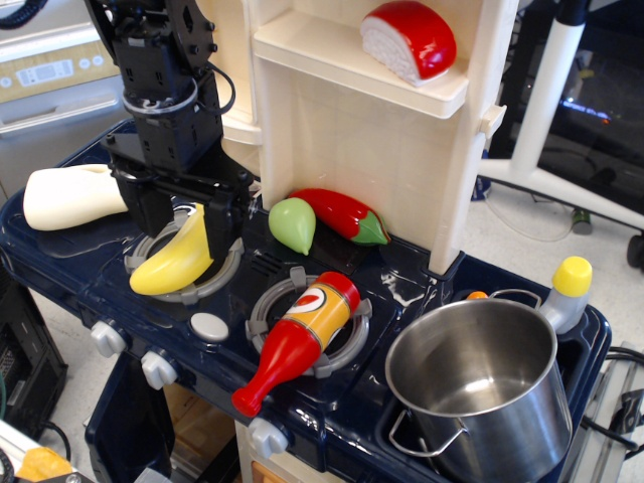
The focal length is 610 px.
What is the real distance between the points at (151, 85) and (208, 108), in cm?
4.6
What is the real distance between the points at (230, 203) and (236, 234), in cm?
4.5
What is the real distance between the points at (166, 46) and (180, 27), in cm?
1.2
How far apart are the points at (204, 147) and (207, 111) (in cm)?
2.2
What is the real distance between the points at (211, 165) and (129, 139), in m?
0.060
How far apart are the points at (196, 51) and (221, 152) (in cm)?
6.6
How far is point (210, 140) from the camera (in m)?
0.366
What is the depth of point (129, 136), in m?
0.376
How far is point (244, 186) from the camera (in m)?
0.345
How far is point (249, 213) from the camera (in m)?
0.360
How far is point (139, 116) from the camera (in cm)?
31.9
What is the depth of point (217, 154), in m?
0.362
